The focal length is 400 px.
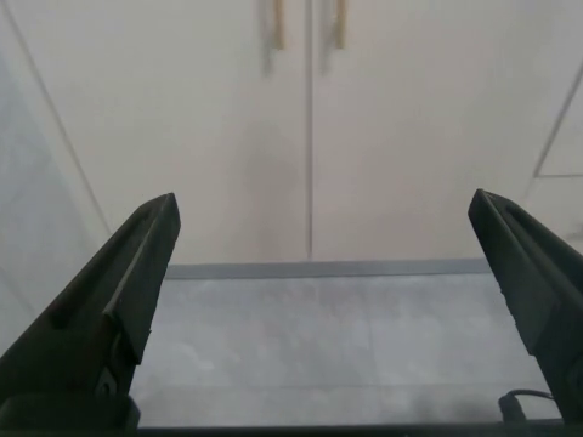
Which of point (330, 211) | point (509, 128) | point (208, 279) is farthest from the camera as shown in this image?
point (208, 279)

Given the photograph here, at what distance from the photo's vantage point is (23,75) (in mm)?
582

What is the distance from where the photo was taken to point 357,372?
0.758 m

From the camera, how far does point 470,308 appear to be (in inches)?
33.84

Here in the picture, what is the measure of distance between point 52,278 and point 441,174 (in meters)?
0.699

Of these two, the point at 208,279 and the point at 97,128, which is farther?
the point at 208,279

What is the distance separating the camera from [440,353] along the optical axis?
0.783 metres

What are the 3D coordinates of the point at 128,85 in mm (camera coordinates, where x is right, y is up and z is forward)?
(-243, 198, 589)

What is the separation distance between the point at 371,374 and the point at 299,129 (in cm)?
48.0

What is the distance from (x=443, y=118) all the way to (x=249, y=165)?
1.066ft

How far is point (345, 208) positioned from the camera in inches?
29.16

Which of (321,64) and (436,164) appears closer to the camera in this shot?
(321,64)

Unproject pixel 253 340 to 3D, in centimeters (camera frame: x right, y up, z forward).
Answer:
(-8.0, -25.2, 81.5)

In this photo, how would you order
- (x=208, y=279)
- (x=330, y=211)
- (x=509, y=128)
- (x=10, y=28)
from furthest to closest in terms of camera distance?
(x=208, y=279) > (x=330, y=211) > (x=509, y=128) > (x=10, y=28)

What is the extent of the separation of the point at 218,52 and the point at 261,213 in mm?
298

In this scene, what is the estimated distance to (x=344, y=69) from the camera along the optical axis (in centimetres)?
57.2

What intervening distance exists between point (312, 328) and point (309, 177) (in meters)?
0.334

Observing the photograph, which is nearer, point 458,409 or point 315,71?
point 315,71

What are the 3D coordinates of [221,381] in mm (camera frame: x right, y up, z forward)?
(-134, -312, 751)

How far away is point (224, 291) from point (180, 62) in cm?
52.0

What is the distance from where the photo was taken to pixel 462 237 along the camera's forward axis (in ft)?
2.600

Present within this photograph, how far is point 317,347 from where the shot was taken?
2.624 ft

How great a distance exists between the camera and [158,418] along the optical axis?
708 millimetres
